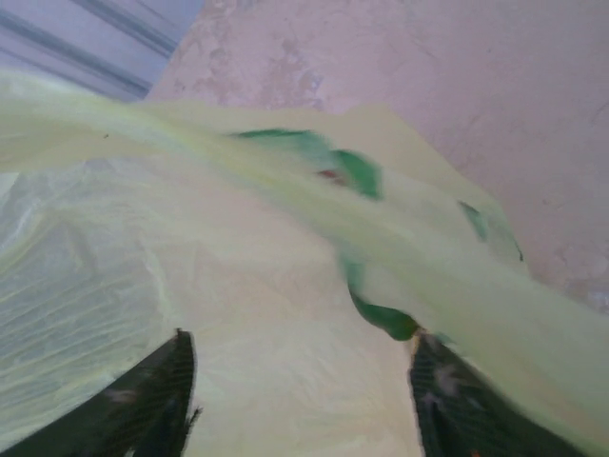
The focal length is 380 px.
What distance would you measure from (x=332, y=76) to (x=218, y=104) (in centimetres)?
14.9

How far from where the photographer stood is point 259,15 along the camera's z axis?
0.415m

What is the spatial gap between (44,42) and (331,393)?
0.529 meters

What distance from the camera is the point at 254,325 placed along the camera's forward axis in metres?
0.327

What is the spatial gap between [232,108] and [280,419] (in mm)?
318

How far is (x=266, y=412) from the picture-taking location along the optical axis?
299 millimetres

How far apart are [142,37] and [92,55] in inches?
2.81

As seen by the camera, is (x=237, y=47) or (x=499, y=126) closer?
(x=499, y=126)

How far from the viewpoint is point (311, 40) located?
373mm

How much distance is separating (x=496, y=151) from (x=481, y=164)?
0.042ft

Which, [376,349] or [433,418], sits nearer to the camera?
[433,418]

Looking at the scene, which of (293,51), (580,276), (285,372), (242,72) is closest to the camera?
(580,276)

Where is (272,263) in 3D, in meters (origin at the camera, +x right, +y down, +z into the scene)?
(-0.026, 0.032, 0.329)

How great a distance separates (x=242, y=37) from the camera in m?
0.425

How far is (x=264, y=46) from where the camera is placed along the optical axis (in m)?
0.406

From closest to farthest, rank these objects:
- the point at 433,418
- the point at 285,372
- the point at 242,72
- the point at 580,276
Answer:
the point at 433,418
the point at 580,276
the point at 285,372
the point at 242,72

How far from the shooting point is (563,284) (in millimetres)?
245

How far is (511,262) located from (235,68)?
34.5cm

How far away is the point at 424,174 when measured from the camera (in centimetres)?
29.7

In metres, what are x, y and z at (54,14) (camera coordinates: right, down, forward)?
(-0.301, -0.257, 0.452)

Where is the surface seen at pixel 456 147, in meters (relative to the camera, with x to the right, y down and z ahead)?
(0.120, -0.061, 0.290)

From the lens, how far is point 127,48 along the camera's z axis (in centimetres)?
52.6
